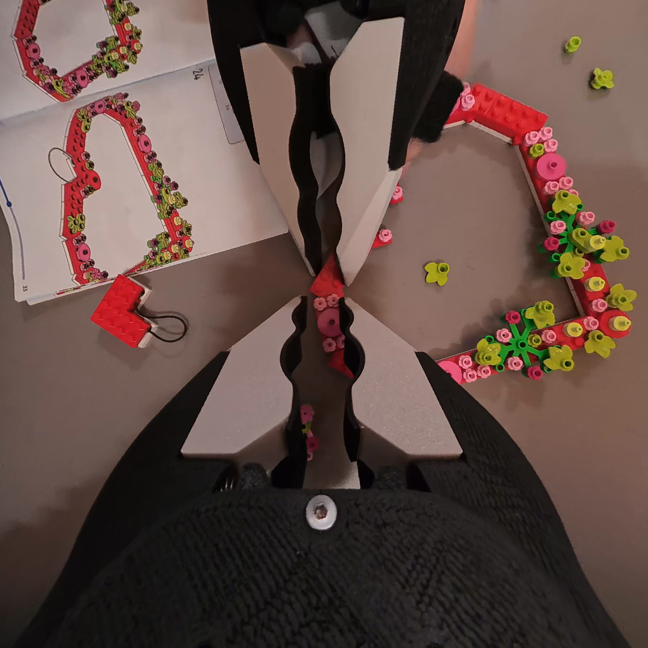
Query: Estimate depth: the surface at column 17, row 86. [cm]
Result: Around 17.8 cm.
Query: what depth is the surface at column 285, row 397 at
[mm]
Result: The surface at column 285, row 397 sits about 78 mm away.
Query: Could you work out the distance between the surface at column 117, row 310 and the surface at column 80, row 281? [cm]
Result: Approximately 3.6 cm.
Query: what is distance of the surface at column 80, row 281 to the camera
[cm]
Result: About 16.9 cm.
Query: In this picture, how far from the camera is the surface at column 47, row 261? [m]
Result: Roughly 0.171 m.
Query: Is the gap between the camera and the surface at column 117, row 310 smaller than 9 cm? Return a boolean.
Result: False
